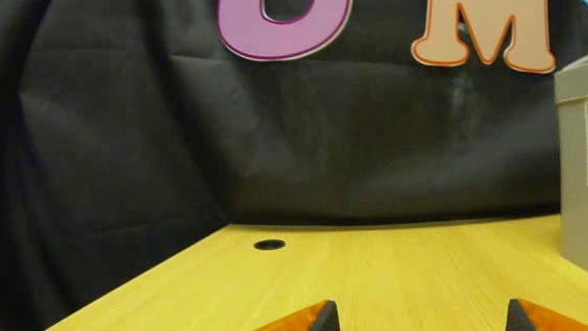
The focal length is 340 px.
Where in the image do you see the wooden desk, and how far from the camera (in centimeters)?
(407, 277), 36 cm
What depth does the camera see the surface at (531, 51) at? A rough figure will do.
48 cm.
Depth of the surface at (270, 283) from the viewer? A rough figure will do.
39 cm.
